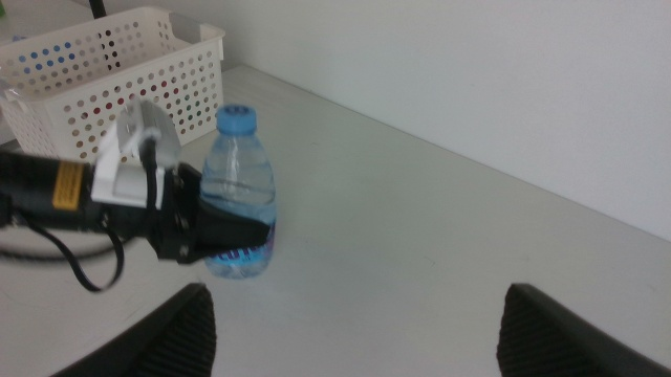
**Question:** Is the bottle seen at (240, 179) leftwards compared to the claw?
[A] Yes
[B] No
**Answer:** A

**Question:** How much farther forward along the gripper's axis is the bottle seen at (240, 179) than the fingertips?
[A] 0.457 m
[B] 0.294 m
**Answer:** B

